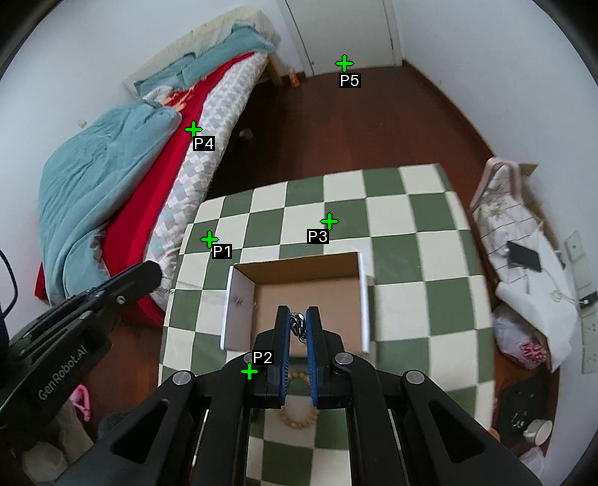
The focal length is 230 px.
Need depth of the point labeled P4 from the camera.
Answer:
approximately 68.3 cm
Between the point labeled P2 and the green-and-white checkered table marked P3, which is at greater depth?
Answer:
the green-and-white checkered table marked P3
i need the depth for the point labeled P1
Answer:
approximately 44.7 cm
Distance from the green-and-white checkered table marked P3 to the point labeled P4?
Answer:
approximately 65.8 cm
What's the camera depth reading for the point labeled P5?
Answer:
approximately 151.8 cm
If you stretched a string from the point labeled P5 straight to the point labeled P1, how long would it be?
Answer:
approximately 208.4 cm
